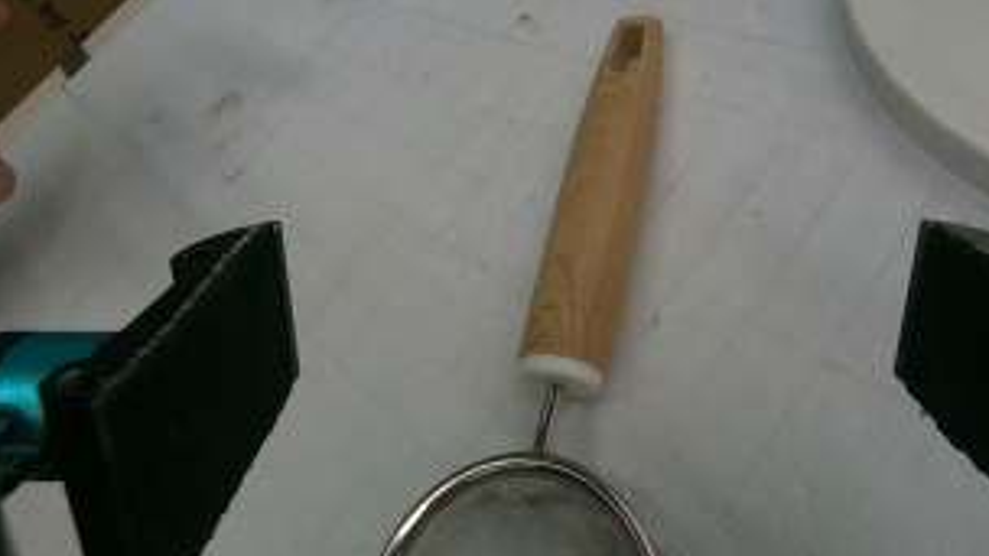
Can I get the width of the handle at (x=593, y=225)? Roughly is fine.

About 21mm

If you stretched a string from the handle at (x=593, y=225) straight to the sieve at (x=522, y=541), how long would it be? Roughly is fine.

About 76mm

